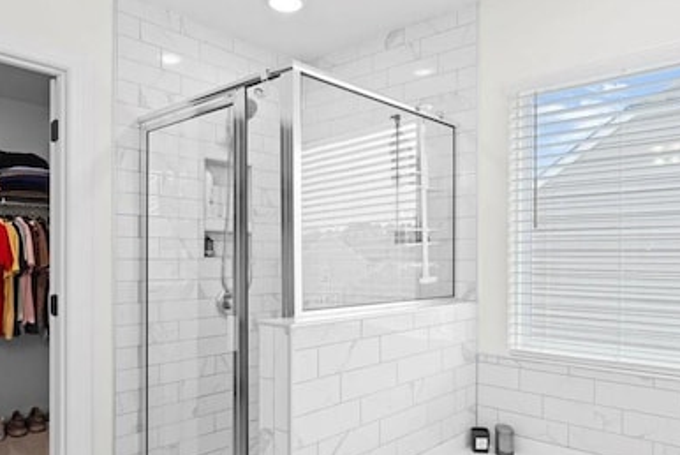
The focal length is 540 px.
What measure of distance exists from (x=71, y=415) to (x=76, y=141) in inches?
45.7

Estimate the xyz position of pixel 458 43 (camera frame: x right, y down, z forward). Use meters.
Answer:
(0.58, -0.88, 2.63)

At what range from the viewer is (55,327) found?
7.79 ft

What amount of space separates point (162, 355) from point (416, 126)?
1.53 m

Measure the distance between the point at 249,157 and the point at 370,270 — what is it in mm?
640

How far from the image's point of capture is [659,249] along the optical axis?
2007mm

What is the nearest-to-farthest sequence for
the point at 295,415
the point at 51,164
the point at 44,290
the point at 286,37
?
the point at 295,415 < the point at 51,164 < the point at 286,37 < the point at 44,290

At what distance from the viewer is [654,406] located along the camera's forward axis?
6.48 ft

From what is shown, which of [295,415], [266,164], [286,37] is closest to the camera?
[295,415]

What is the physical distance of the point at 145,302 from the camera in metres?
2.54

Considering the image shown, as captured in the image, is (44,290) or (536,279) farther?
(44,290)

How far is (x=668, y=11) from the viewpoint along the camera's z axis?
6.64ft

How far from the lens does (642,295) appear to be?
2.04 m

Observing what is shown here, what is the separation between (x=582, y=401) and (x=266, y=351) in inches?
52.5

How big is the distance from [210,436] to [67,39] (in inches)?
69.8

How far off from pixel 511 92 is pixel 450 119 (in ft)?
1.06

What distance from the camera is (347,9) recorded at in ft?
8.84

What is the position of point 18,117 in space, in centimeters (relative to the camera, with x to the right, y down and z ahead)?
(-245, -83, 431)

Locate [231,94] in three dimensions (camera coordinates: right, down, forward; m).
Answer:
(-0.41, -0.51, 2.14)

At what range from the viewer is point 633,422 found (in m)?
2.02

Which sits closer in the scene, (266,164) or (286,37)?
(266,164)

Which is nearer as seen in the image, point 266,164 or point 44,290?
point 266,164

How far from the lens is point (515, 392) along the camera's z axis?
2.35 m
